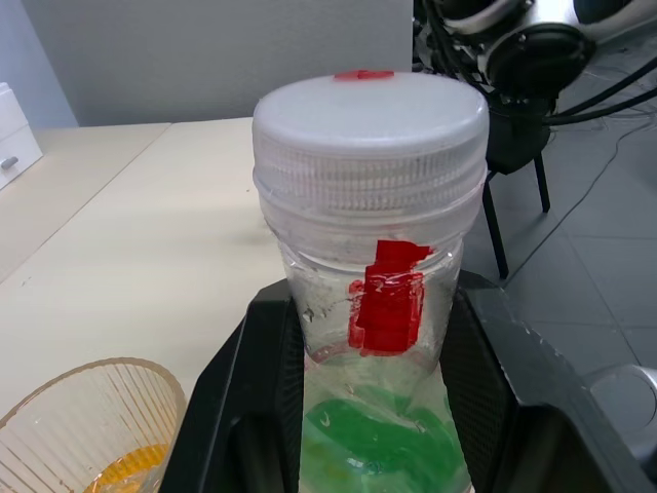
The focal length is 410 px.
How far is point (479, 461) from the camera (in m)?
0.07
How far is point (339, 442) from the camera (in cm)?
9.7
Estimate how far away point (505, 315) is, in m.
0.07
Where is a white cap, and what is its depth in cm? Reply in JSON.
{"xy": [368, 153], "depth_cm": 5.3}
